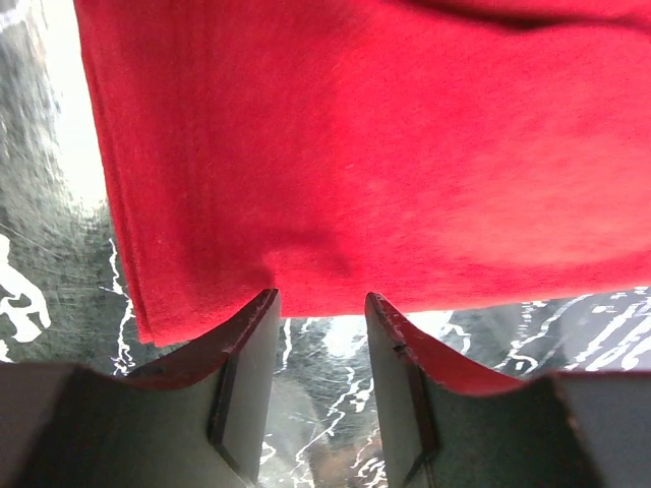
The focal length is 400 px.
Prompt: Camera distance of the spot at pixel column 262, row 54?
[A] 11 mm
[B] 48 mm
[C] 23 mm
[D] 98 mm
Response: [D] 98 mm

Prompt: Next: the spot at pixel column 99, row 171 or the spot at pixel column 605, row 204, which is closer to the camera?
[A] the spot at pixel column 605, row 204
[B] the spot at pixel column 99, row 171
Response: [B] the spot at pixel column 99, row 171

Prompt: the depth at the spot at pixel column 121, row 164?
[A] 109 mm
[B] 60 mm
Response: [A] 109 mm

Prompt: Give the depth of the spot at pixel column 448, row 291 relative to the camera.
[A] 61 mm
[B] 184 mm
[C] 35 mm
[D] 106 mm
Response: [B] 184 mm

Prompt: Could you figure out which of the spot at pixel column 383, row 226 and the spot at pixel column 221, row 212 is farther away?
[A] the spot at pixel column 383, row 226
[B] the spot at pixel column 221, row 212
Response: [A] the spot at pixel column 383, row 226

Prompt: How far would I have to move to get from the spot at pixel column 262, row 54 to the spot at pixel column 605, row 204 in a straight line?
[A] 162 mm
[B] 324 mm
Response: [A] 162 mm

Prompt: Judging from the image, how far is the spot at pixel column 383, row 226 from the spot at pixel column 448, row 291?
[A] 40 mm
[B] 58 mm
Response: [B] 58 mm

